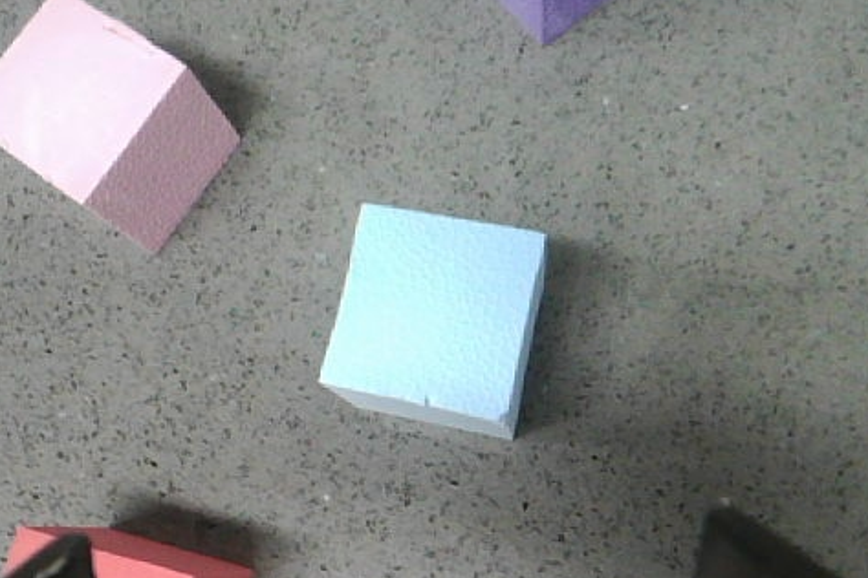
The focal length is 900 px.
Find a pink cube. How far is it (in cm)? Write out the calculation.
Location: (85, 101)
Endpoints: (56, 185), (157, 47)
Apparent span = sqrt((157 - 56)**2 + (185 - 47)**2) = 171 px
True span ~ 5.8 cm
Depth = focal length * true span / apparent span = 900 * 5.8 / 171 = 30.5 cm
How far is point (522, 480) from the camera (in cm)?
32.1
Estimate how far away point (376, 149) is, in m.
0.36
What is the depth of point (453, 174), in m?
0.35
